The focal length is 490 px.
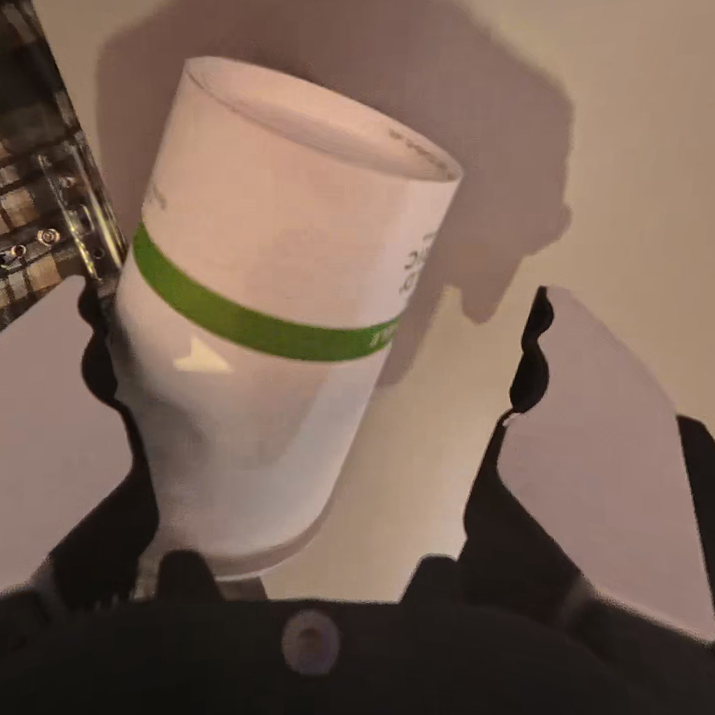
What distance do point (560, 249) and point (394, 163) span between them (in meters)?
0.071

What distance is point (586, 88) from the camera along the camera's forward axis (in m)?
0.120

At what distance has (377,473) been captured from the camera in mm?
241

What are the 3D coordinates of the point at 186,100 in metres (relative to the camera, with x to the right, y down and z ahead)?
(-0.033, -0.049, 0.086)

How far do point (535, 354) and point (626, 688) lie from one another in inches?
2.26

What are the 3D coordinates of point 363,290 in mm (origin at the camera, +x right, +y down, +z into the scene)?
(1, -14, 98)

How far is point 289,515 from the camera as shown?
0.418 ft

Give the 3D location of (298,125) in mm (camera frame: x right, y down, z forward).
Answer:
(-13, -51, 101)

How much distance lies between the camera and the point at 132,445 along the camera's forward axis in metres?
0.073

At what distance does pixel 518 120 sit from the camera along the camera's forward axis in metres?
0.126

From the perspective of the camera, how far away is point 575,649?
55 millimetres

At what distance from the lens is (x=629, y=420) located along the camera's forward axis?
87 mm

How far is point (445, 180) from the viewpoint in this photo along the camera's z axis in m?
0.101

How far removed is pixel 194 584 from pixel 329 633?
17 millimetres

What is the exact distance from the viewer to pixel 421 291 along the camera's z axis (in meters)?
0.167
